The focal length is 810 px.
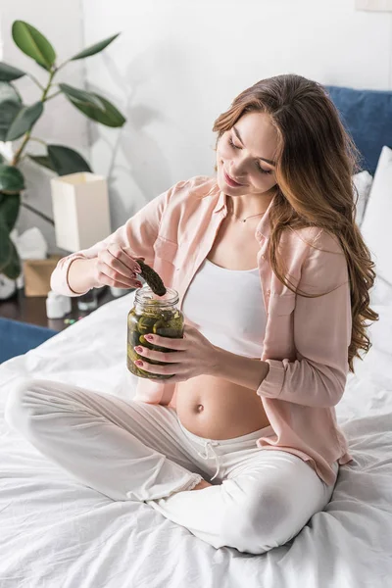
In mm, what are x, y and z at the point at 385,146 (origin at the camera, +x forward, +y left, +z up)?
(2420, -565, 439)

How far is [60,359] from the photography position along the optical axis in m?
2.19

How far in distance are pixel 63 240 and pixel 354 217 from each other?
153cm

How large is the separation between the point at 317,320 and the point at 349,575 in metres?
0.45

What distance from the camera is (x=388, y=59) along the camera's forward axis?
250 cm

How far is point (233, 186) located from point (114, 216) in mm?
1818

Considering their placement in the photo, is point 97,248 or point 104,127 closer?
point 97,248

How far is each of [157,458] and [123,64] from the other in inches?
73.6

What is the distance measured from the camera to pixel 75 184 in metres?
2.77

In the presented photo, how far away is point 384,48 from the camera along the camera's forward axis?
8.20 ft

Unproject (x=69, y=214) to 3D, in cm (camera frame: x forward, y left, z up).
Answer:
(281, 44, 28)

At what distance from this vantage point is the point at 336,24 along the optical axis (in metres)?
2.55

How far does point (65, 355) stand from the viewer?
2.21 meters

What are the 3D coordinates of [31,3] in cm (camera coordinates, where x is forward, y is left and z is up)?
(301, 61, 108)

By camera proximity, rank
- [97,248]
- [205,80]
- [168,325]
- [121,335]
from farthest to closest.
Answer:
[205,80] → [121,335] → [97,248] → [168,325]

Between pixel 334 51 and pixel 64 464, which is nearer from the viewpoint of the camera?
pixel 64 464

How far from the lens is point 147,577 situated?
136 cm

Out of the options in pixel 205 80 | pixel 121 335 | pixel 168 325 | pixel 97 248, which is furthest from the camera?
pixel 205 80

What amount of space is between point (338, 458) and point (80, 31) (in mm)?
2108

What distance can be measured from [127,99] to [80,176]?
0.37m

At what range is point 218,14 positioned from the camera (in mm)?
2754

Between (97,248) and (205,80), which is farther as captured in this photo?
(205,80)

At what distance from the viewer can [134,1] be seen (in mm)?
2920
